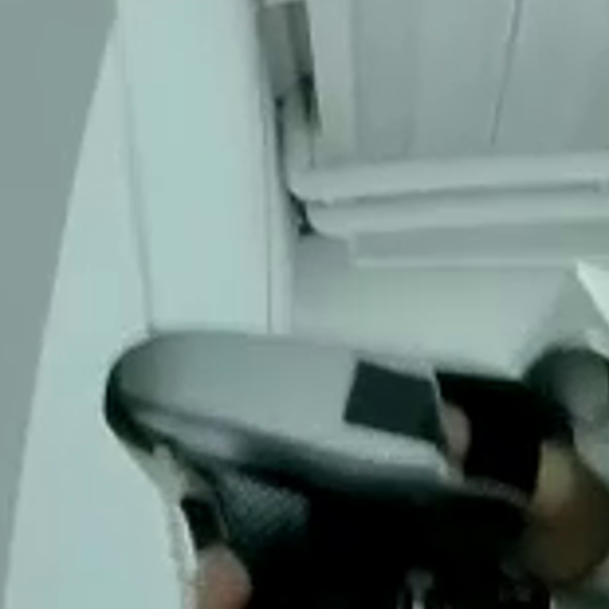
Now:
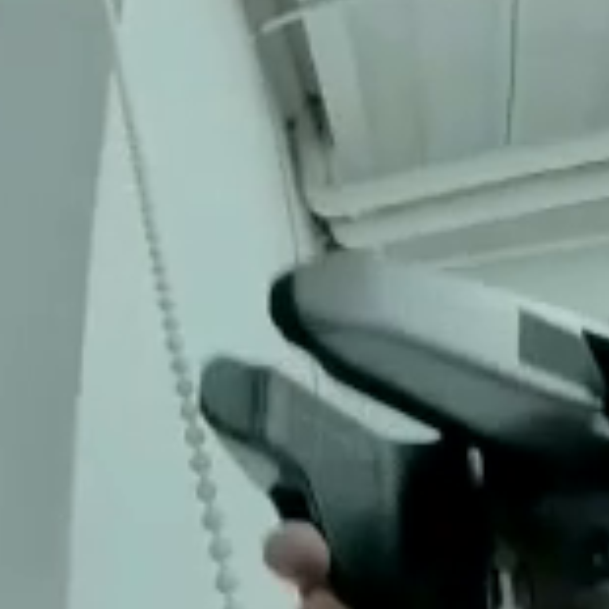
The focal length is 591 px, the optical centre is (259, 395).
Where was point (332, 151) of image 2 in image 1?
[317, 134]
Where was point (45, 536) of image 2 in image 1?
[0, 461]
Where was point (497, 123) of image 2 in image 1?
[482, 129]
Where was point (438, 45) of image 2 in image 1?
[435, 43]
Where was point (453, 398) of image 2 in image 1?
moved
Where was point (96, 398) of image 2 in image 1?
[61, 339]
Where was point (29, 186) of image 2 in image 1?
[19, 131]
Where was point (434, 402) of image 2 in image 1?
moved
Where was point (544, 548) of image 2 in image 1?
moved
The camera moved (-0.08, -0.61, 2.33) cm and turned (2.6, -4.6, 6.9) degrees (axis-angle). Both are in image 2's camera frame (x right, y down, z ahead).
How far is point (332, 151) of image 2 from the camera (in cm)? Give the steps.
Match in image 1: (317, 134)
Lens distortion: too large to triangulate
Depth by eye ≈ 177.1 cm
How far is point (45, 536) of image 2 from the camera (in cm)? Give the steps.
Match in image 1: (0, 461)
Lens distortion: too large to triangulate
Depth by eye ≈ 25.5 cm
